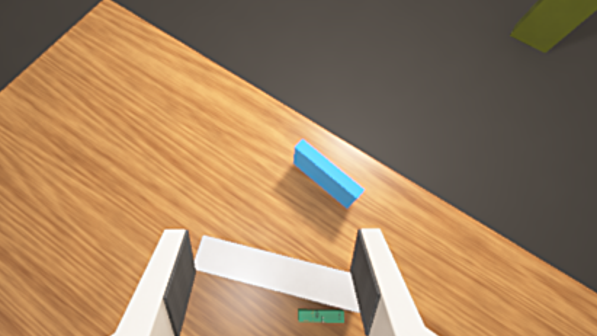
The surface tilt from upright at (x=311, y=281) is 90°.
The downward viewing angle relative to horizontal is 71°.
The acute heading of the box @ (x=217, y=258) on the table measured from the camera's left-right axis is 13°.
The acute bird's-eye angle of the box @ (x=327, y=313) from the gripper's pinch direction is 1°.
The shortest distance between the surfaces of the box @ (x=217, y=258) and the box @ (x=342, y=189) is 0.102m.
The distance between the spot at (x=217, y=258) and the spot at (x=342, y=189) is 0.200m.
